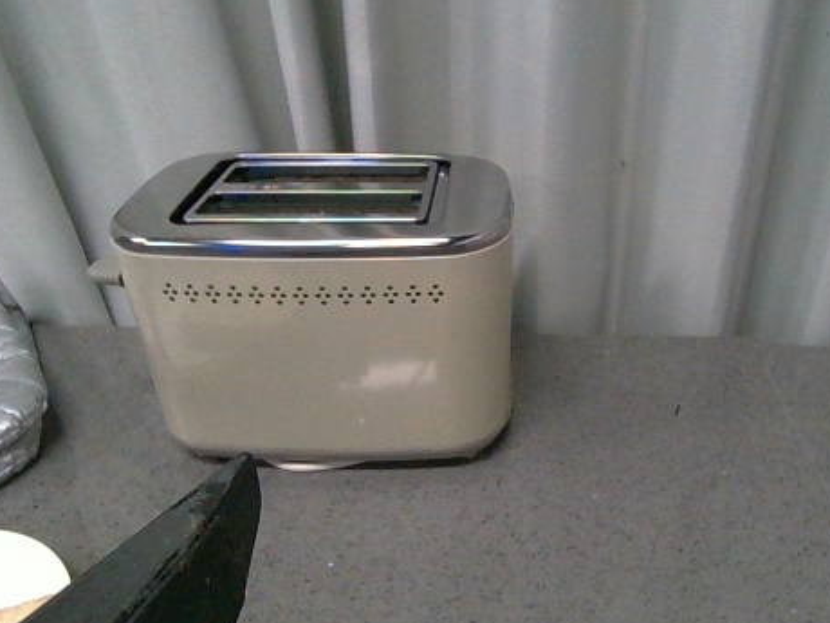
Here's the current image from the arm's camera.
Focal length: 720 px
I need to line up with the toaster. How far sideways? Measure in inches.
Left by 4.1 in

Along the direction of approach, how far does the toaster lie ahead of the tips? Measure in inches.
11.9 in

